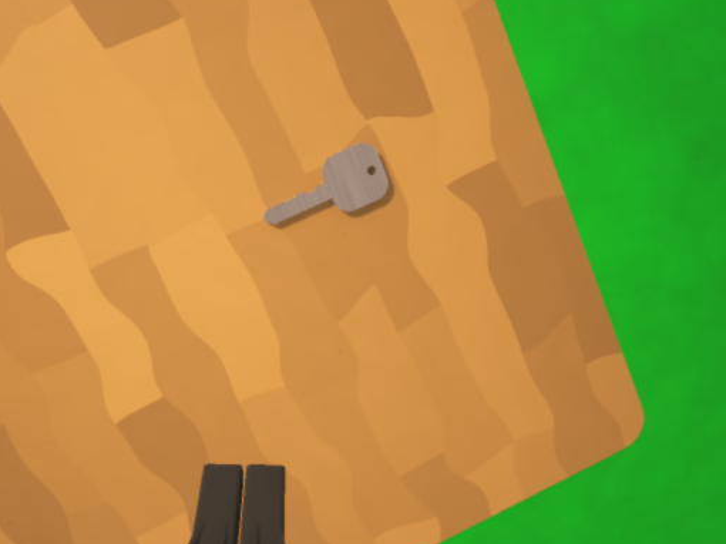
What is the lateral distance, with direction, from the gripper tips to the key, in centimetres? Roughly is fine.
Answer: right 3 centimeters
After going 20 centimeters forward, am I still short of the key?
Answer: no
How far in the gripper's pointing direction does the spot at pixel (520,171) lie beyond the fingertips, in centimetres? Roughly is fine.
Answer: 15 centimeters
